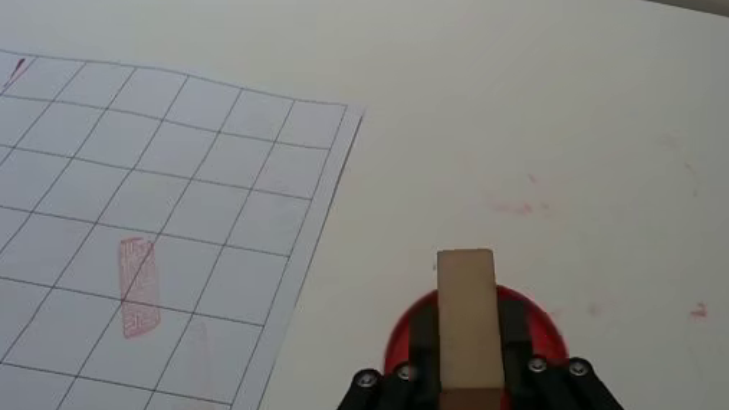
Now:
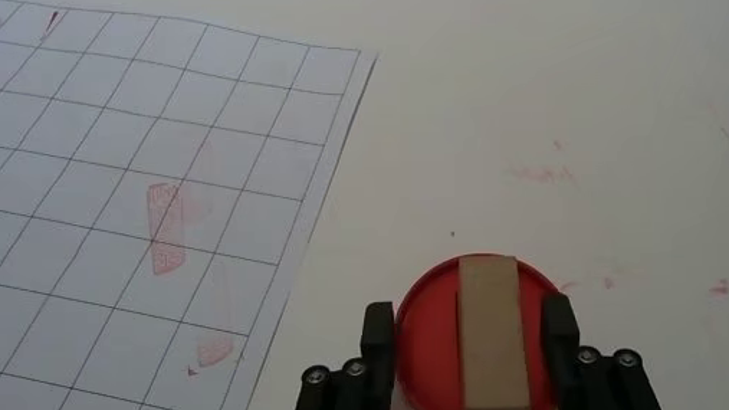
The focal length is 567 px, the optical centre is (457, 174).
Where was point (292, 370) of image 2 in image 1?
out of view
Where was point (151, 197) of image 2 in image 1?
[123, 253]
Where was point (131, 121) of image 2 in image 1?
[102, 172]
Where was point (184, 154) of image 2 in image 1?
[160, 208]
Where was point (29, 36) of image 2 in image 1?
out of view
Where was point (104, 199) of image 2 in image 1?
[69, 255]
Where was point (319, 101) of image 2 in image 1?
[306, 154]
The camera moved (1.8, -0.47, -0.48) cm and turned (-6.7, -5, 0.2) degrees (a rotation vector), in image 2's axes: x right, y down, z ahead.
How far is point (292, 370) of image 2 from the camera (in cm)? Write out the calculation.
Match in image 1: out of view, so can't triangulate
Estimated depth ≈ 19.5 cm
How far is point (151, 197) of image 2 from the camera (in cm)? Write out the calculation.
Match in image 1: (123, 253)
Lens distortion: small
With the camera's turn undone = (123, 253) rotated by (6.7, 5, -0.2) degrees = (189, 185)
Parallax in x = 189 − 151 = 38 px
Pixels from centre = 189 − 457 = -268 px
Depth = (focal length × move right − pixels from centre × move ahead) / parallax = (567 × 1.8 − (-268) × (-0.48)) / 38 = (1020.6 − 128.64) / 38 = 891.96 / 38 = 23.5 cm
